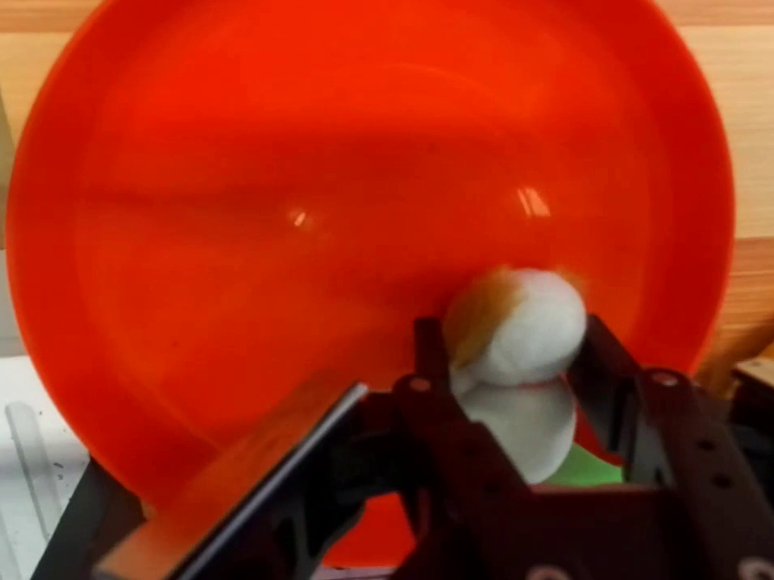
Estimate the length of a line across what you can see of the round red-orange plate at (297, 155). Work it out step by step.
True size ≈ 17.6 cm
Edge pixels: (11, 285), (712, 101)
Size in the image = √((712 − 11)² + (285 − 101)²) = 725 px
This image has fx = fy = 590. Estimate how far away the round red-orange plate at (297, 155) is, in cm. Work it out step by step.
Depth = focal length × true size / size in the image = 590 × 17.6 / 725 = 14.3 cm
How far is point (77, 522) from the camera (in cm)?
18.2
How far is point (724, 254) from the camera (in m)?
0.159
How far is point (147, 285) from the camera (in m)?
0.162
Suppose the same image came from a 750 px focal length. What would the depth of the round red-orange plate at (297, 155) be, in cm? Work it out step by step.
Depth = focal length × true size / size in the image = 750 × 17.6 / 725 = 18.2 cm
